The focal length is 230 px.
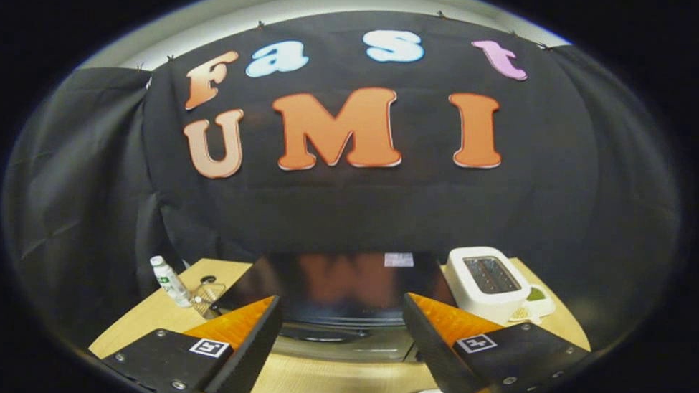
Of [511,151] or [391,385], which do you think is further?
[511,151]

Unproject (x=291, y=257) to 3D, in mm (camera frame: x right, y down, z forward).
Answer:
(-123, 148, 471)

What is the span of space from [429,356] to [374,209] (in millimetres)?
656

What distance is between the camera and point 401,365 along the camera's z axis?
30.2cm

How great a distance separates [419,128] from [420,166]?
0.13m

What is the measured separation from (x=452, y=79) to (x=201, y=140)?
3.065ft

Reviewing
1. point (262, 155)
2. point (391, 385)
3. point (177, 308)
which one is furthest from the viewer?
point (262, 155)

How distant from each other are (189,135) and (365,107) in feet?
2.34

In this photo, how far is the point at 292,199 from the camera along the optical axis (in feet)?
2.55

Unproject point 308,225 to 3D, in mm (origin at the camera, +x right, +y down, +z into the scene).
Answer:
(-141, 114, 794)

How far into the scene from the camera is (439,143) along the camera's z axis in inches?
25.89

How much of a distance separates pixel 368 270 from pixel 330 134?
47.9 centimetres

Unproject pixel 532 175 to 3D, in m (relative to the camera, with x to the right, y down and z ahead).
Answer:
(0.630, -0.105, 0.627)

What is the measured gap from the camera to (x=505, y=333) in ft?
0.23

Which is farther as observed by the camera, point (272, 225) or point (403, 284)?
point (272, 225)

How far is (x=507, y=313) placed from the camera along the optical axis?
289mm

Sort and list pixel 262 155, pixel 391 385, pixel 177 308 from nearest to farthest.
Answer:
pixel 391 385
pixel 177 308
pixel 262 155

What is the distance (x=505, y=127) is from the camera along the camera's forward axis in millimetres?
610

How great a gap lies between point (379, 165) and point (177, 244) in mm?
1123

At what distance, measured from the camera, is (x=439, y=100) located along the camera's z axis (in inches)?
24.59

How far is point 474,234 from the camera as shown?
0.71 m

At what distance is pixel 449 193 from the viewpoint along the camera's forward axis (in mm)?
691

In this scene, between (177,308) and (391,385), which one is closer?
(391,385)
